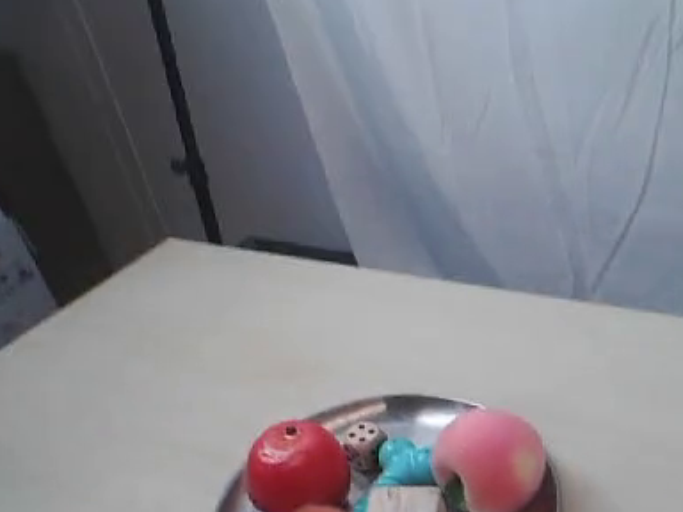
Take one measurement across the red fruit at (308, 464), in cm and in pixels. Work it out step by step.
True size ≈ 7.9 cm
Edges: (246, 478), (347, 456)
Size in pixels = √((347 − 246)² + (478 − 456)²) = 103 px
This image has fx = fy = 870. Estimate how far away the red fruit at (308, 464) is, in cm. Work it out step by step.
Distance from the camera = focal length × true size ÷ size in pixels = 870 × 7.9 ÷ 103 = 66.7 cm
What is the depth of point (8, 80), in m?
1.93
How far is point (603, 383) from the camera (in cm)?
73.7
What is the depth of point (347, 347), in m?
0.89
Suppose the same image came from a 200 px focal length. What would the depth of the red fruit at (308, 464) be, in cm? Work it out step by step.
Distance from the camera = focal length × true size ÷ size in pixels = 200 × 7.9 ÷ 103 = 15.3 cm
